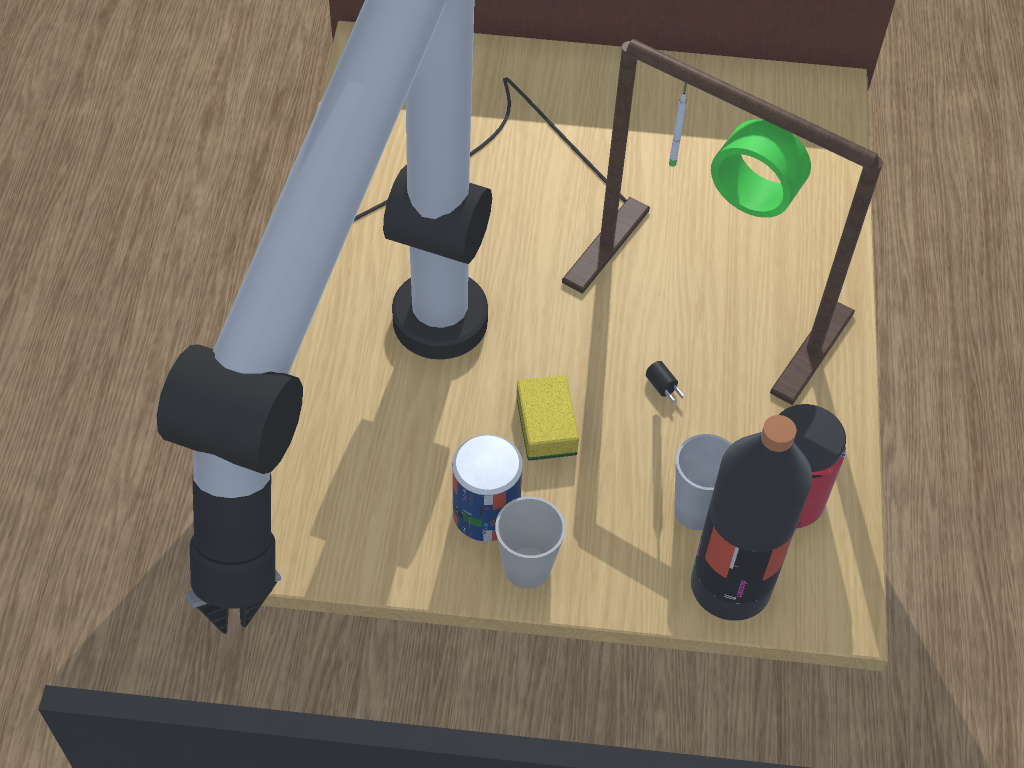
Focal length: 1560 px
Tell me how far it is between the bottle at x=751, y=521 and the point at x=811, y=498.
A. 0.71 metres
B. 0.38 metres
C. 0.20 metres
D. 0.11 metres
C. 0.20 metres
quick check: the point at x=998, y=300 or the point at x=417, y=239 closer to cam?
A. the point at x=998, y=300
B. the point at x=417, y=239
B. the point at x=417, y=239
between the cup at x=701, y=471 and the bottle at x=751, y=521 which is further from camera
A. the bottle
B. the cup
B. the cup
Work out how far the plug at x=663, y=380 is from the camera's viewpoint.
A. 2.99 metres
B. 1.07 metres
C. 1.79 metres
D. 0.64 metres
C. 1.79 metres
Let me know the depth of the point at x=35, y=397.
A. 5.76 metres
B. 2.70 metres
C. 12.27 metres
D. 26.14 metres
B. 2.70 metres
